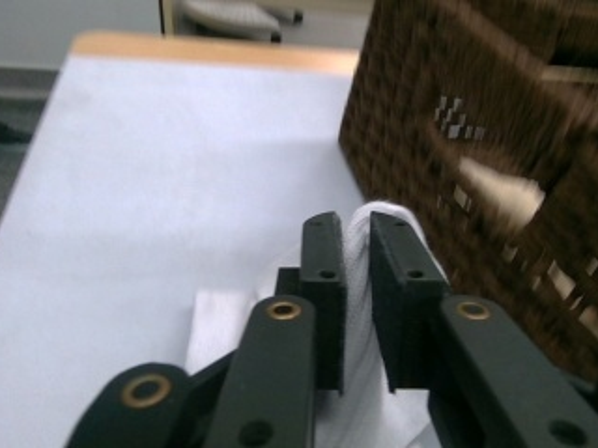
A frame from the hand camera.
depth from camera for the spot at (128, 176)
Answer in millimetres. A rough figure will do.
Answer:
about 248 mm
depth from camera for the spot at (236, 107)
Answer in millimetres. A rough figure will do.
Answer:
about 324 mm
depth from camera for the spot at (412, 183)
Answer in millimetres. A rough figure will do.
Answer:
about 212 mm
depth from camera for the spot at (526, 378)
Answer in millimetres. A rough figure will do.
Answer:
about 53 mm
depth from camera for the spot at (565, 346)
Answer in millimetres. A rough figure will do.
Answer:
about 132 mm
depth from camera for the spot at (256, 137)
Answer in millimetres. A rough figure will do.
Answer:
about 300 mm
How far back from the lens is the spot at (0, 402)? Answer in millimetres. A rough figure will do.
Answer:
about 152 mm
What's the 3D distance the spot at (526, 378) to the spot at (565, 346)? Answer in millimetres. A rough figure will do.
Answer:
about 100 mm
